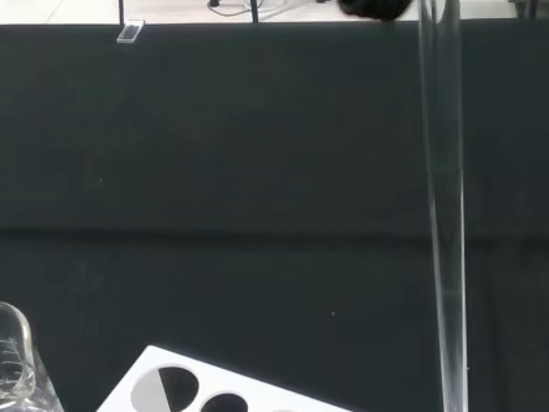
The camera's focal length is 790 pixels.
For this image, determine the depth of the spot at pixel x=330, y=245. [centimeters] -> Around 56.3 cm.
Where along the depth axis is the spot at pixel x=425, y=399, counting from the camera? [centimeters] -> Around 45.5 cm.
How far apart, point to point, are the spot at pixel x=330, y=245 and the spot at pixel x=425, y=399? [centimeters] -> Around 14.5 cm.
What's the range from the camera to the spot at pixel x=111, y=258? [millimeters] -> Around 572 mm.
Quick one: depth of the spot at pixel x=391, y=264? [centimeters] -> Around 54.4 cm.
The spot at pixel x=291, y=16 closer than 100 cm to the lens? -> No.
